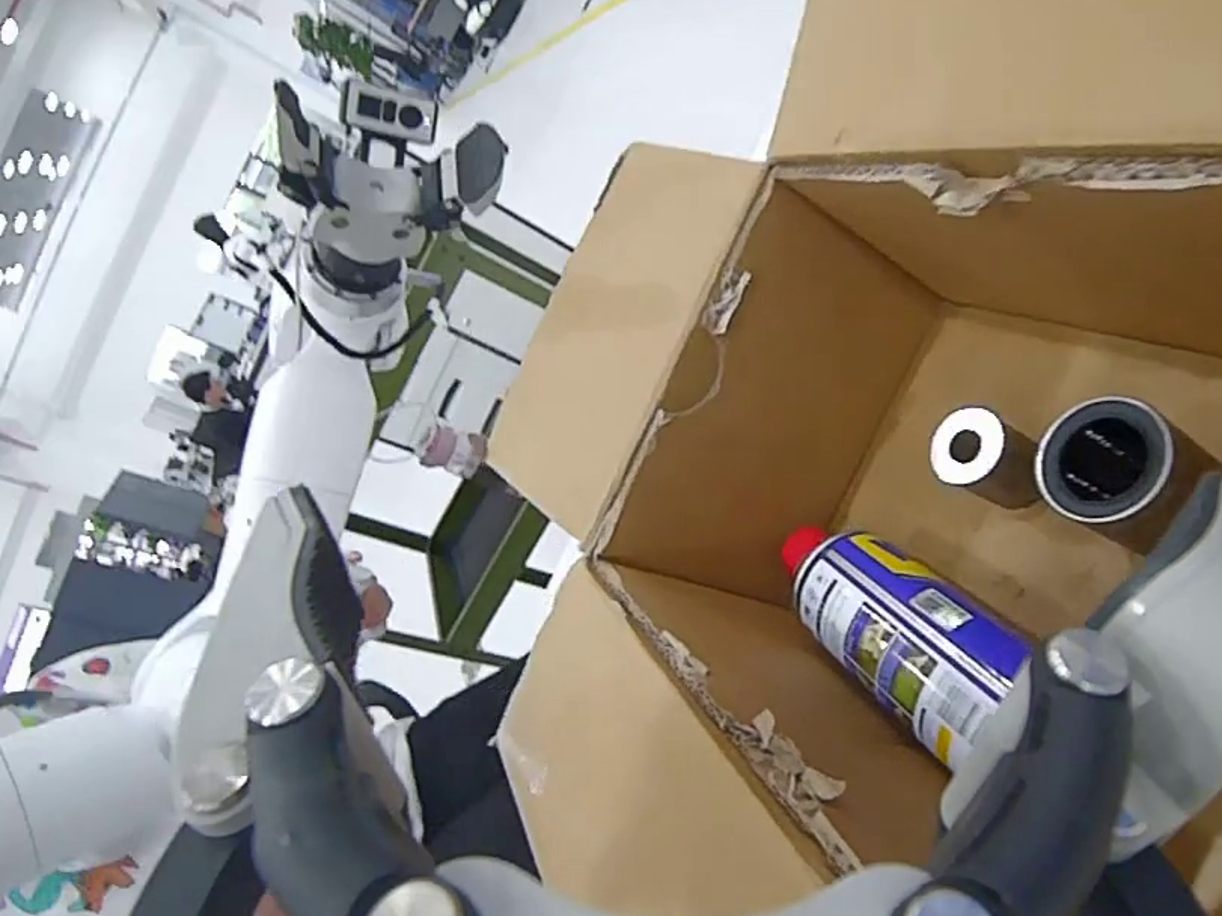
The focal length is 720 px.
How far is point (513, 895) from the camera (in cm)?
6.2
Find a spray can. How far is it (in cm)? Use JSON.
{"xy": [939, 665], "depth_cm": 30.3}
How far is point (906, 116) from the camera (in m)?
0.283
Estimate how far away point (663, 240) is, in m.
0.403
